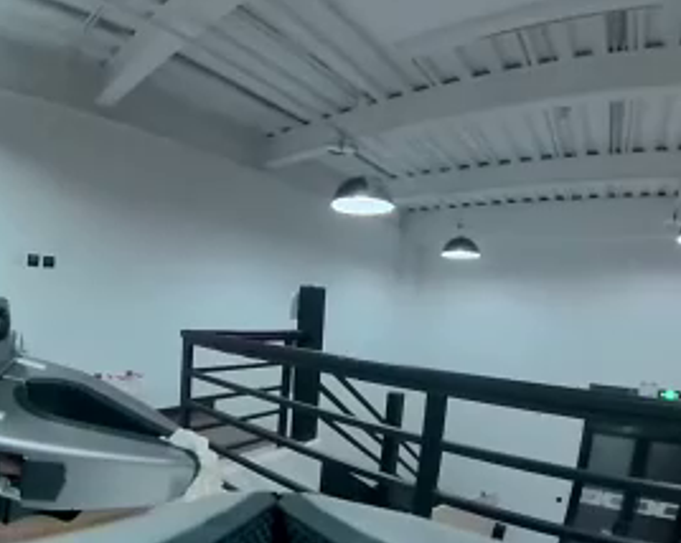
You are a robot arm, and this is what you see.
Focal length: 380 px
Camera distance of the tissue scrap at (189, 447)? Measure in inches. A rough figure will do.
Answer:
7 in.
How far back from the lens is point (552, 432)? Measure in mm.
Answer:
5786 mm.
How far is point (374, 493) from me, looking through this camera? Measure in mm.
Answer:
4204 mm.
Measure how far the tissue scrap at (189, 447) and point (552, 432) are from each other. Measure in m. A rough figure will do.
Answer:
7.14 m.
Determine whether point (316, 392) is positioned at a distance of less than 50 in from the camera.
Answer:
Nope.
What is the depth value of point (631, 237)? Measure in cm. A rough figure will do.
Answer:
544 cm.
